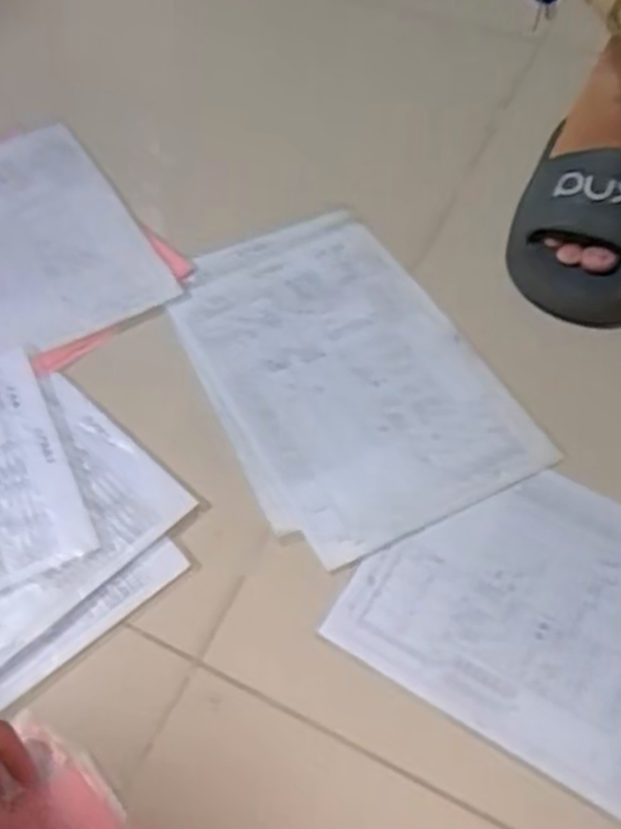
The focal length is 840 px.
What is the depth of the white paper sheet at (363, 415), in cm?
71.1
